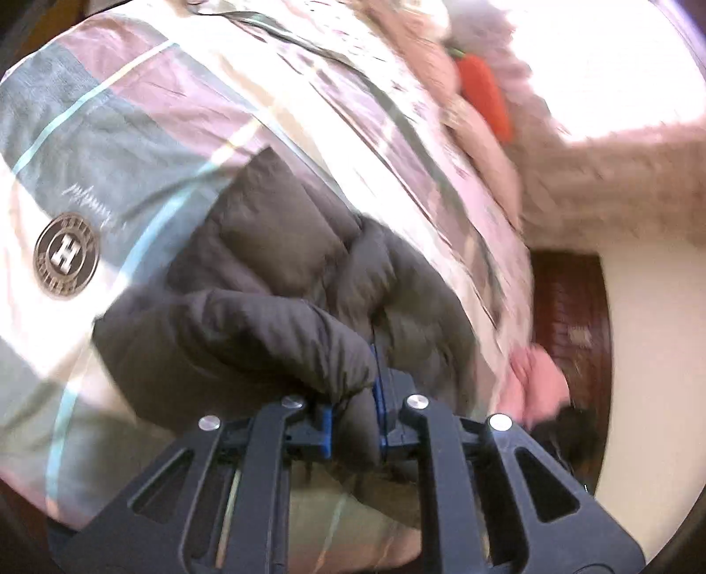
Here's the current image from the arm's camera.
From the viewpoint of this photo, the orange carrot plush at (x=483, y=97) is 0.913 meters away.
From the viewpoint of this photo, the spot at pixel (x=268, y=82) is 0.317 meters away.
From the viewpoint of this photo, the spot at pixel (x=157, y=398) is 0.098 meters away.
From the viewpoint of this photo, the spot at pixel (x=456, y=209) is 0.723 meters away.
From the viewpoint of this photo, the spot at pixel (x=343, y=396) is 0.085 meters away.
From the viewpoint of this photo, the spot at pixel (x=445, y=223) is 0.656 meters away.
